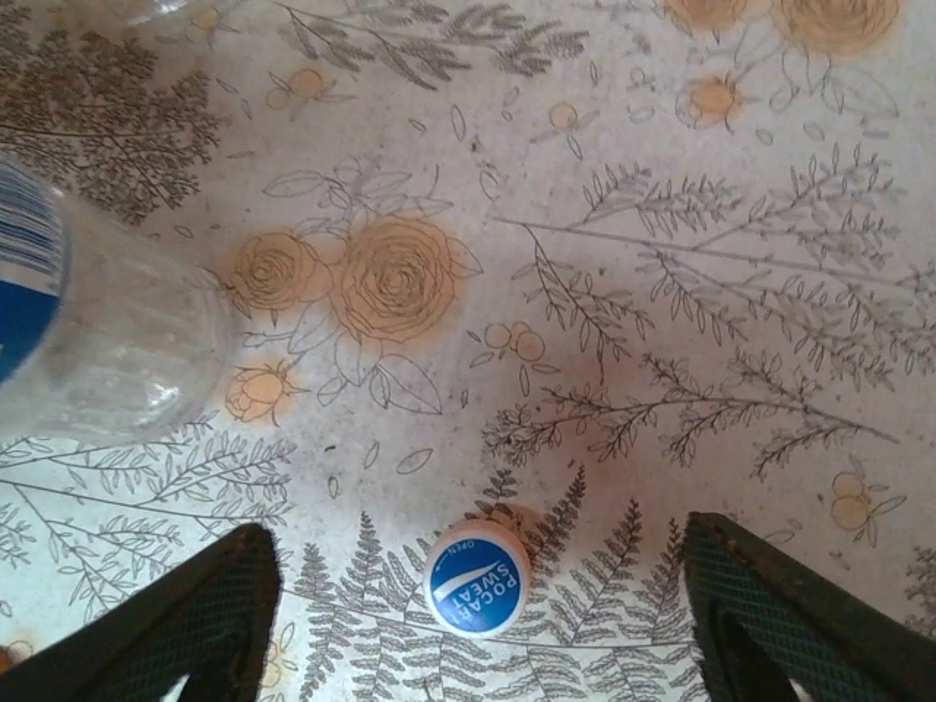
the blue-topped cap at (476, 581) est. width: 2.8cm
distance from camera to the blue-topped cap at (476, 581): 15.3cm
